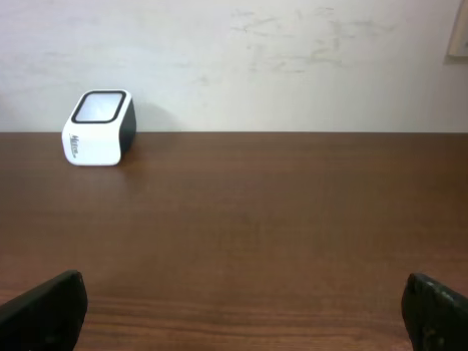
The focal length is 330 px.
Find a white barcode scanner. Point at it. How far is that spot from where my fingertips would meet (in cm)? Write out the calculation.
Where the fingertips would meet: pixel (241, 288), depth ≈ 9.5 cm
White barcode scanner: pixel (99, 130), depth ≈ 49.4 cm
Forward = object depth - fingertip depth = 49.4 - 9.5 = 39.9 cm
Right of the fingertips ≈ -21.8 cm
Down from the fingertips ≈ -9.3 cm
Total distance = √(forward² + right² + down²) = √(39.9² + (-21.8)² + (-9.3)²) = 46.4 cm
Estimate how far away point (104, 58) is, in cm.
57.4
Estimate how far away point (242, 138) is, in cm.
59.8
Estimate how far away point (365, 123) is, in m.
0.613
